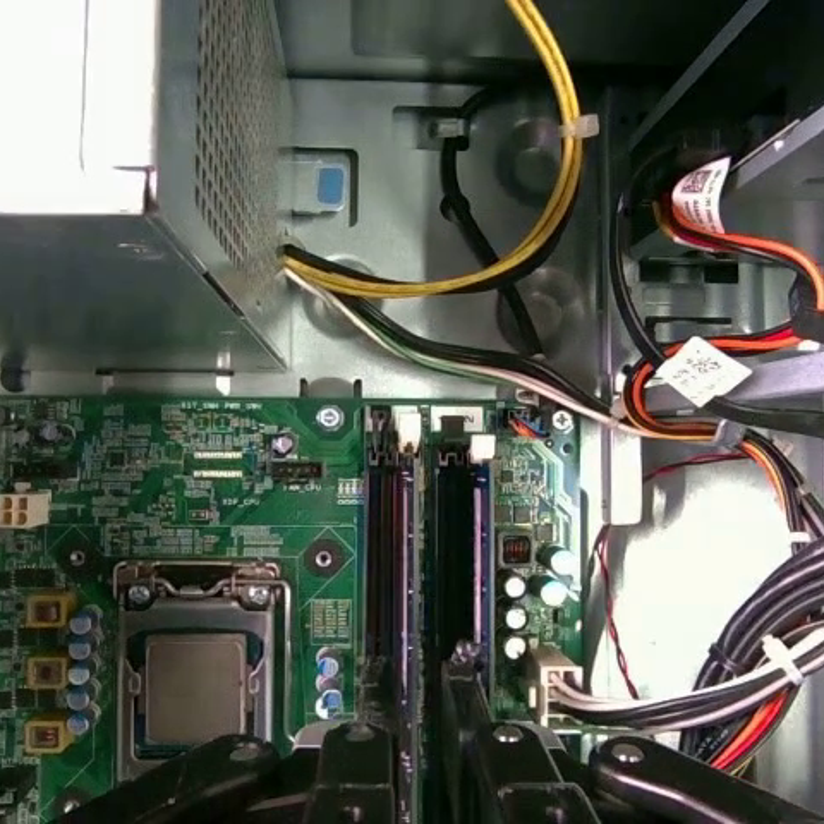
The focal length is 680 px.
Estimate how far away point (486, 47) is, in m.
0.21
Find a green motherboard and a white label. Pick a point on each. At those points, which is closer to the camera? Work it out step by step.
Green motherboard: pixel (62, 567), depth: about 20.7 cm
White label: pixel (699, 369), depth: about 14.2 cm
Depths: 14.2 < 20.7
Closer: white label
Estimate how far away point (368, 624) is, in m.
0.21
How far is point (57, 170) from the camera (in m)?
0.07
